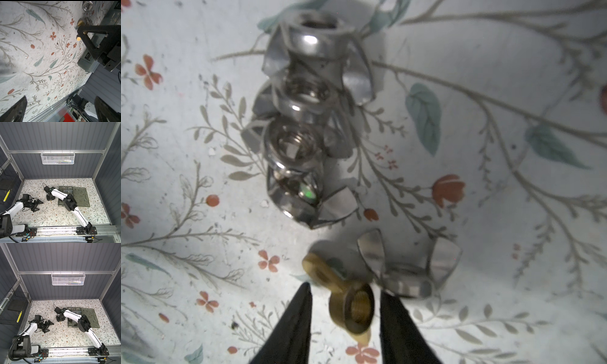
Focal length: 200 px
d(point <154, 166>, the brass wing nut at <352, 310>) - 0.11 m
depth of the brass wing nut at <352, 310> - 0.09 m
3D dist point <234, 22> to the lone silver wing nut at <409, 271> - 0.11 m
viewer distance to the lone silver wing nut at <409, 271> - 0.08 m
